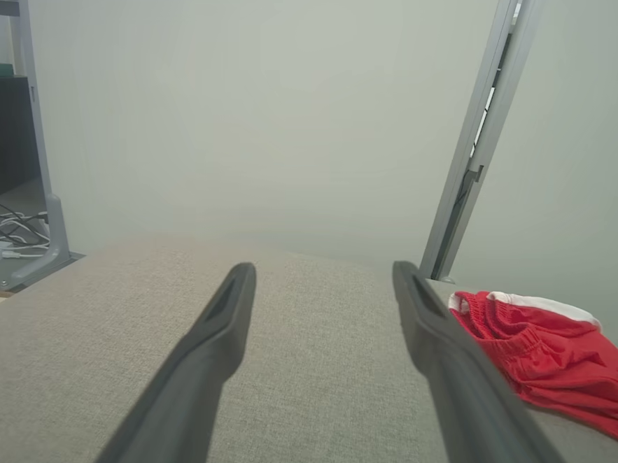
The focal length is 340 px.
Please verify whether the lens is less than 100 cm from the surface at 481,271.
Yes.
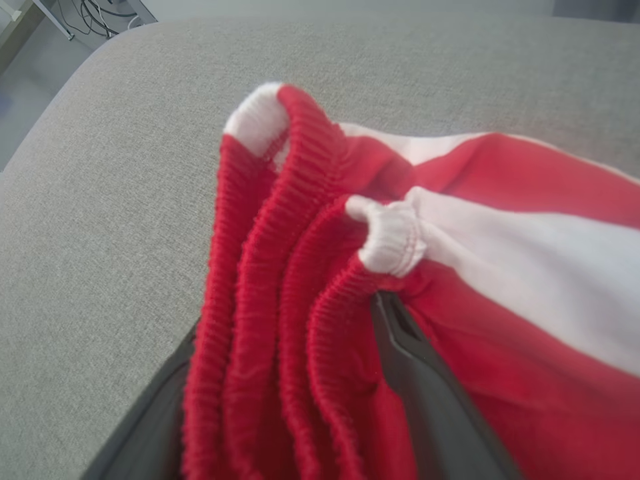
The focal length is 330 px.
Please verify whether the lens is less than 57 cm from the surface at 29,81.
No.
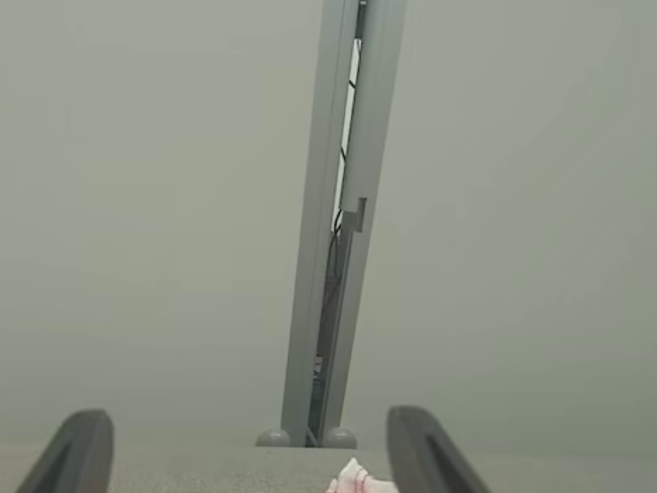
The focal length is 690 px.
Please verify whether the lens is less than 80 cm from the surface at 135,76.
Yes.
